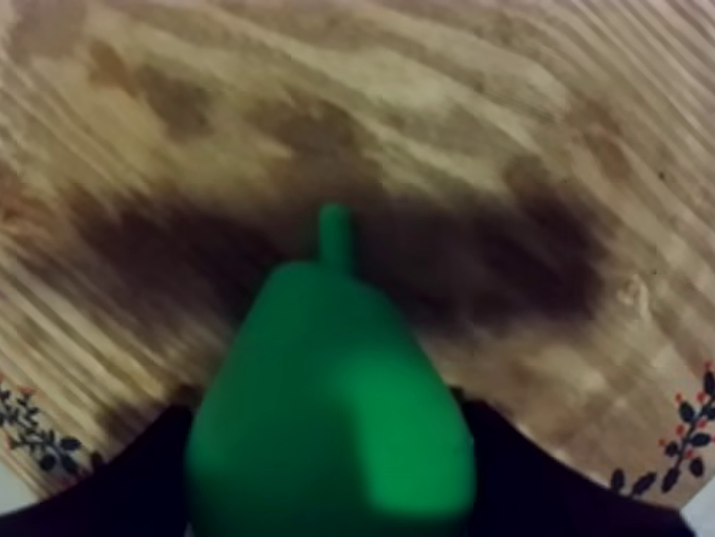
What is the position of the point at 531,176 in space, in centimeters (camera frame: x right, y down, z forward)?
(4.8, -2.5, 14.6)

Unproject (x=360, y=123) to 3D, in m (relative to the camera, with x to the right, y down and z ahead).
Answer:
(0.001, -0.039, 0.146)

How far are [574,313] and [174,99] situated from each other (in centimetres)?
13.0

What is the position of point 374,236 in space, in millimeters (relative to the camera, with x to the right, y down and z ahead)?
(5, -9, 150)

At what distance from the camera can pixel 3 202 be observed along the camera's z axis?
0.149 meters

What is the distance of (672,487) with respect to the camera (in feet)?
0.505

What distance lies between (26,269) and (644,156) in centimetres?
19.1

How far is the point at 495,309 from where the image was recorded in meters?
0.152

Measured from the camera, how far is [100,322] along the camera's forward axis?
0.155 metres

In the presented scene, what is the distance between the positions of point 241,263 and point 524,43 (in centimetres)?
10.1

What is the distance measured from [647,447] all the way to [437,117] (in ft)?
0.400

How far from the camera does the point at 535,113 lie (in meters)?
0.144

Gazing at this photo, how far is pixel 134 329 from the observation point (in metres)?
0.156

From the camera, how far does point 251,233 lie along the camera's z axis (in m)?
0.151

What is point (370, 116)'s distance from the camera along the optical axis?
0.477 ft

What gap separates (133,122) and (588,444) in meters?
0.168

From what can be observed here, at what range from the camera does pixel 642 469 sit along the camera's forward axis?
0.508 ft

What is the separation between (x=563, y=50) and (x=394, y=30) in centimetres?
4.8
